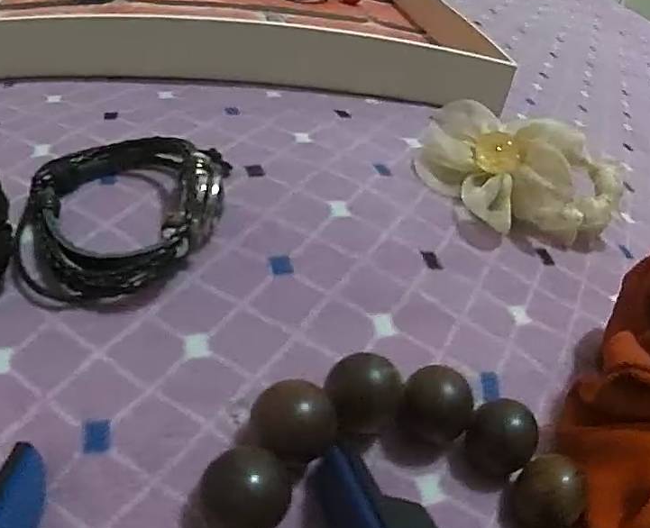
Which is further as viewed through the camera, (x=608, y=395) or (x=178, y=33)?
(x=178, y=33)

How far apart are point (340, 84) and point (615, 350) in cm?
20.3

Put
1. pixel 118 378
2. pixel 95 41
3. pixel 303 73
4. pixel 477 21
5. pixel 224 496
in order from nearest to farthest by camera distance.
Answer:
pixel 224 496 → pixel 118 378 → pixel 95 41 → pixel 303 73 → pixel 477 21

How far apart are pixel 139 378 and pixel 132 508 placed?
0.035 meters

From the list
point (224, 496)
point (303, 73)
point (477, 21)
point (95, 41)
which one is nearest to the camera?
point (224, 496)

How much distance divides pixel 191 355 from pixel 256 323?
21mm

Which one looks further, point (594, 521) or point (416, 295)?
point (416, 295)

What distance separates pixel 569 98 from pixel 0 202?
1.246 ft

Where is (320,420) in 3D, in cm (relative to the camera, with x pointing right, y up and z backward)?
(0.0, -3.3, -11.7)

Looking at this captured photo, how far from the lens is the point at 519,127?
216 mm

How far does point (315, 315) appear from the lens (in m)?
0.159

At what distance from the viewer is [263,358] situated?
0.475ft

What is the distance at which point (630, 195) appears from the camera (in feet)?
0.905

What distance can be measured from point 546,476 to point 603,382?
0.099 feet

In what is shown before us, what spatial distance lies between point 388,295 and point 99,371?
0.088 m

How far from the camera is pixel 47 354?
0.130m

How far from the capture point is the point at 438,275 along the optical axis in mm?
184

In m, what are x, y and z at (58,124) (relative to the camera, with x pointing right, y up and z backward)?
(-0.111, 0.062, -0.214)

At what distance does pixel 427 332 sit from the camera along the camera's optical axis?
16.3 centimetres

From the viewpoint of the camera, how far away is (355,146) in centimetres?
23.7

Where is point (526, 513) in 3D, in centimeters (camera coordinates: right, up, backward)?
(5.3, -5.8, -12.1)

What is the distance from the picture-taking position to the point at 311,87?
0.938 ft

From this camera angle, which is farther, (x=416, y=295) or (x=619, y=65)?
(x=619, y=65)
